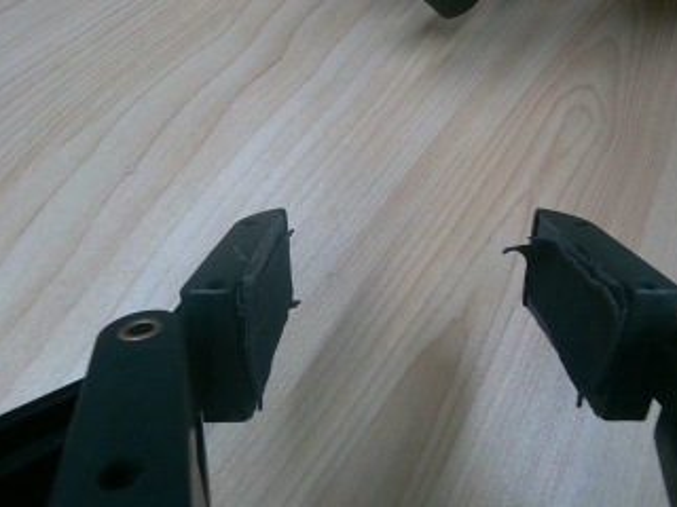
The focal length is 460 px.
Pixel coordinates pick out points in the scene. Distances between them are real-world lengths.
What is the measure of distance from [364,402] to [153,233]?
7.9cm

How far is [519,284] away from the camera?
133 millimetres

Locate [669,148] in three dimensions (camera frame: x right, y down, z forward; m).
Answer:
(0.125, -0.039, 0.161)

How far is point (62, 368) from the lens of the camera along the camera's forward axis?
0.12m

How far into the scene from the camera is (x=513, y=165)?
0.512 feet

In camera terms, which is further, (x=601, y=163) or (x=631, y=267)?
(x=601, y=163)

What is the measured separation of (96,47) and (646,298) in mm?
200

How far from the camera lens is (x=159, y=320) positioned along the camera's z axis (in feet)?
0.25

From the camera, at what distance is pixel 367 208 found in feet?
0.48

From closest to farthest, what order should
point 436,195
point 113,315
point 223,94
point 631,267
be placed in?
1. point 631,267
2. point 113,315
3. point 436,195
4. point 223,94

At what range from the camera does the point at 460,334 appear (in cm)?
12.5

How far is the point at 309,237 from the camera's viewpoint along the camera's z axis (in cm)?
14.0

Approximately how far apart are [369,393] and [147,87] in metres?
0.14

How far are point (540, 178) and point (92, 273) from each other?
0.14m

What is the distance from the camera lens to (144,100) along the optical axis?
16.9cm

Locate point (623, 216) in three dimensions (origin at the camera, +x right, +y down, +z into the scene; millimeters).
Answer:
(96, -12, 146)

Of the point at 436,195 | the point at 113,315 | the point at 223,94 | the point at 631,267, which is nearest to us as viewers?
the point at 631,267

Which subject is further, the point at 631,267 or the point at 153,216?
the point at 153,216

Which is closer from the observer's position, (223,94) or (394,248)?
(394,248)

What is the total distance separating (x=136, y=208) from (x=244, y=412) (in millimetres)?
88

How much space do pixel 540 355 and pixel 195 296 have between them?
3.69 inches

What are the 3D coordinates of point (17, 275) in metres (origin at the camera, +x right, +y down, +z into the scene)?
(-0.087, 0.006, 0.133)

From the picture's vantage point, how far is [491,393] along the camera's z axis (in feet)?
0.38
